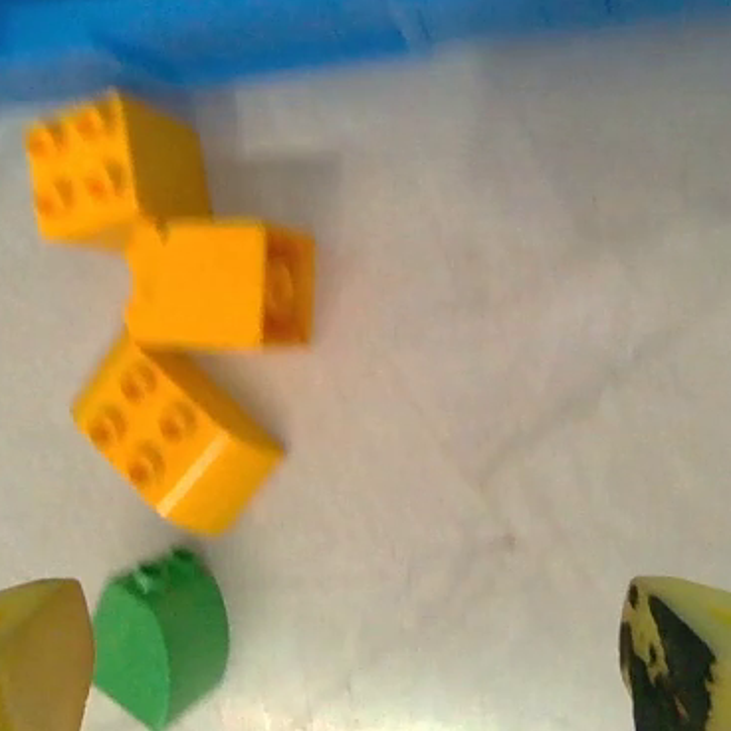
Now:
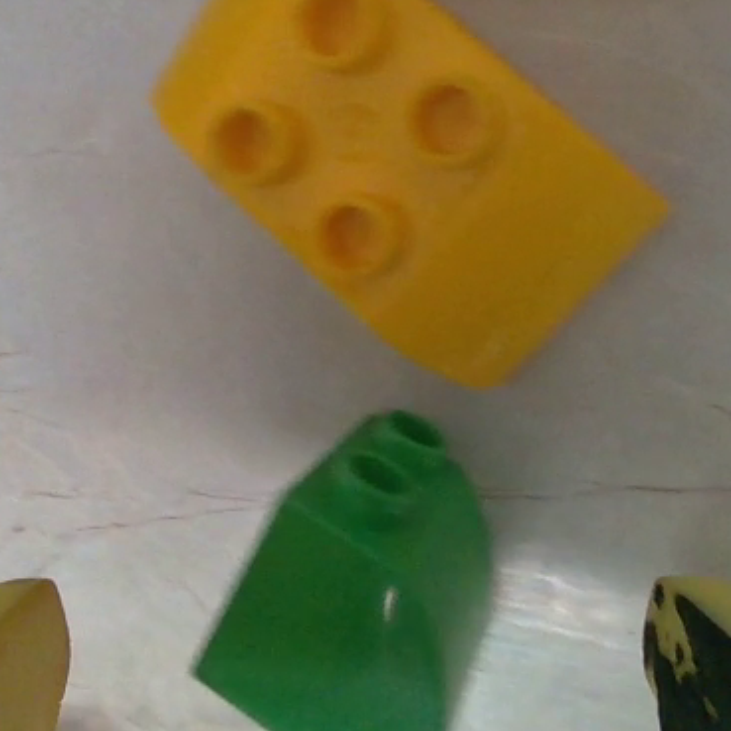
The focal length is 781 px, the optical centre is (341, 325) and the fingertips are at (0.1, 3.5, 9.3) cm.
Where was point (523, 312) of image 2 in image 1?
[219, 499]
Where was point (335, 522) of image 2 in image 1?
[131, 595]
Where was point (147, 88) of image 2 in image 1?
[67, 400]
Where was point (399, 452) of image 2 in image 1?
[169, 565]
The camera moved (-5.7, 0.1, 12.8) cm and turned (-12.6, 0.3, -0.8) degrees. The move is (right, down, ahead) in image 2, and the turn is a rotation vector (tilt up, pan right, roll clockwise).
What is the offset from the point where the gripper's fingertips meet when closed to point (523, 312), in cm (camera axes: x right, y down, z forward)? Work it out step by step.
Same point in image 1: (219, 499)
Lens distortion: small
With the camera's turn undone = (219, 499) rotated by (12.6, -0.3, 0.8) degrees = (217, 323)
Parallax in x = 217 - 523 = -306 px
Pixels from centre = 217 - 341 = -124 px
Depth = (focal length * move right - pixels from centre * move ahead) / parallax = (781 * (-5.7) - (-124) * 12.8) / (-306) = (-4451.7 - (-1587.2)) / (-306) = -2864.5 / (-306) = 9.4 cm
Right of the camera = (x - centre x) * depth / focal length = (523 - 341) * 9.4 / 781 = 2.2 cm
Down from the camera = (y - centre y) * depth / focal length = (312 - 325) * 9.4 / 781 = -0.2 cm
Offset = (right, down, depth) - fingertips = (2.2, -0.2, 9.4) - (0.1, 3.5, 9.3) = (2.1, -3.7, 0.1) cm
Between the fingers? no
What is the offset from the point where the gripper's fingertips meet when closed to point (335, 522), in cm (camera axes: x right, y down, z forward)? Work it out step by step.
Same point in image 1: (131, 595)
Lens distortion: small
With the camera's turn undone = (131, 595) rotated by (12.6, -0.3, 0.8) degrees = (134, 411)
Parallax in x = 134 - 335 = -201 px
Pixels from centre = 134 - 341 = -207 px
Depth = (focal length * move right - pixels from centre * move ahead) / parallax = (781 * (-5.7) - (-207) * 12.8) / (-201) = (-4451.7 - (-2649.6)) / (-201) = -1802.1 / (-201) = 9.0 cm
Right of the camera = (x - centre x) * depth / focal length = (335 - 341) * 9.0 / 781 = -0.1 cm
Down from the camera = (y - centre y) * depth / focal length = (522 - 325) * 9.0 / 781 = 2.3 cm
Offset = (right, down, depth) - fingertips = (-0.1, 2.3, 9.0) - (0.1, 3.5, 9.3) = (-0.2, -1.2, -0.3) cm
Between the fingers? maybe
